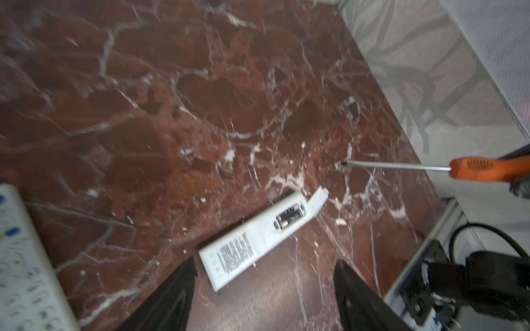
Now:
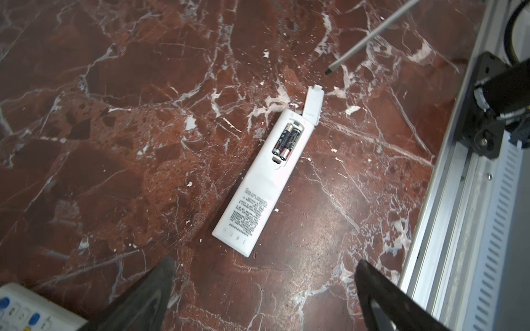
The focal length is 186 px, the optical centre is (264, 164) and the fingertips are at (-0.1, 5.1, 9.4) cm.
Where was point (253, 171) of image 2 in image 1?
[255, 222]
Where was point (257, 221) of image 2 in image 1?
[239, 265]
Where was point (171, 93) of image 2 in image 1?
[228, 126]
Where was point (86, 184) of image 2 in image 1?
[128, 147]
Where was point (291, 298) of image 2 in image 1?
out of view
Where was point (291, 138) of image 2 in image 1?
[293, 216]
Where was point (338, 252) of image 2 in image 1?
out of view
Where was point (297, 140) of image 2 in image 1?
[296, 220]
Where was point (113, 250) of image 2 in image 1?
[113, 213]
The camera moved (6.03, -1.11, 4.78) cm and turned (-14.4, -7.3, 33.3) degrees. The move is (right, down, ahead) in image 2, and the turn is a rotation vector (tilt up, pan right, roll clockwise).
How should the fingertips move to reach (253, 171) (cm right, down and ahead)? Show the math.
Same point in image 1: (255, 222)
Lens distortion: small
With the camera's turn undone = (255, 222) rotated by (14.4, 7.3, -33.3) degrees = (297, 165)
Shift in x = 297 - 253 = 44 px
Pixels from centre = 297 - 264 = 33 px
Depth = (focal length * move right - pixels from centre * move ahead) / shift = (186 * 6.03 - 33 * 4.78) / 44 = (1121.58 - 157.74) / 44 = 963.84 / 44 = 21.9 cm
Right of the camera = (x - centre x) * depth / focal length = (253 - 264) * 21.9 / 186 = -1.3 cm
Down from the camera = (y - centre y) * depth / focal length = (171 - 164) * 21.9 / 186 = 0.8 cm
Offset = (right, down, depth) - fingertips = (-1.3, 0.8, 21.9) - (-0.1, 5.1, 9.4) = (-1.2, -4.3, 12.5) cm
If I closed now, would that point be between the fingertips? no
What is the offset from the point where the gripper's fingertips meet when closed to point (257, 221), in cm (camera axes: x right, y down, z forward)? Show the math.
Same point in image 1: (239, 265)
Lens distortion: small, but non-square pixels can throw off triangulation
Estimated depth ≈ 21.6 cm
Right of the camera ≈ -0.7 cm
Down from the camera ≈ 6.2 cm
Offset = (right, down, depth) - fingertips = (-0.7, 6.2, 21.6) - (-0.1, 5.1, 9.4) = (-0.6, 1.1, 12.2) cm
If I closed now, would that point be between the fingertips? no
